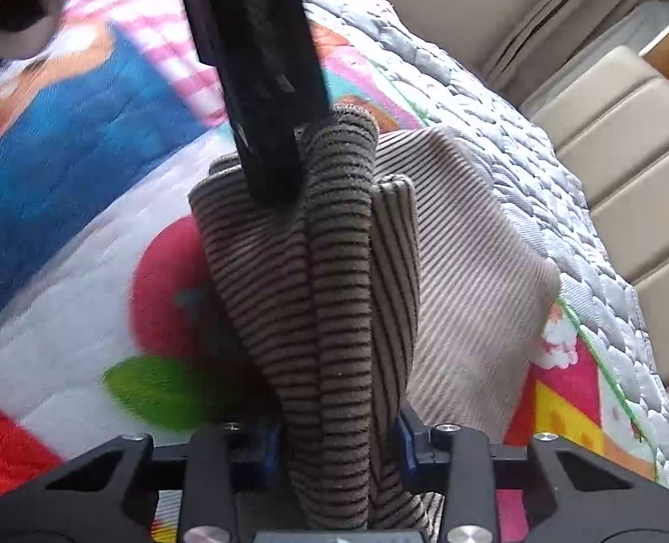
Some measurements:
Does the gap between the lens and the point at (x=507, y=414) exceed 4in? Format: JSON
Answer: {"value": true}
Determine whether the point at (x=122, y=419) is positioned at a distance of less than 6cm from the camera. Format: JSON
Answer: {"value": false}
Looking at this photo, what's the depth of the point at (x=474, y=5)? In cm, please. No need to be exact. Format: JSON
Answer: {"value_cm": 147}
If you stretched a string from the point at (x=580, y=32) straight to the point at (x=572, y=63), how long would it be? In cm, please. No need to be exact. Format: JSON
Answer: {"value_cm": 16}
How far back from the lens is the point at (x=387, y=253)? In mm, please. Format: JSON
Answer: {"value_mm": 134}
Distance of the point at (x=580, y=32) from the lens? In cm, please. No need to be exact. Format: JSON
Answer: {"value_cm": 142}
